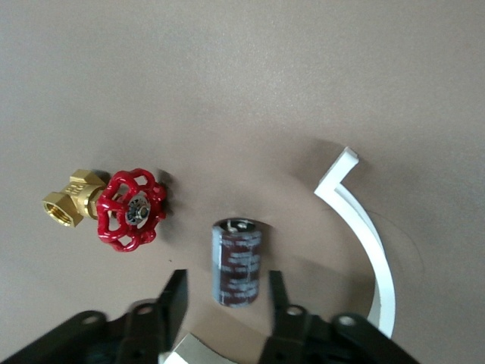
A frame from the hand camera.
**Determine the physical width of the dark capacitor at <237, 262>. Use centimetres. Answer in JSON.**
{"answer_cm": 2.9}

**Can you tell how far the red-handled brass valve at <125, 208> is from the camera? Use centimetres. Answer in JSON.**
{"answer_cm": 16.3}

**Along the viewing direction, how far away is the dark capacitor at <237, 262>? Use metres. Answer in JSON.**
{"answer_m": 0.168}

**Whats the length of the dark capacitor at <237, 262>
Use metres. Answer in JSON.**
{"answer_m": 0.052}

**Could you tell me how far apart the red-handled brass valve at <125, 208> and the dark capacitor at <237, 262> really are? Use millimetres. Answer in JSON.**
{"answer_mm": 69}

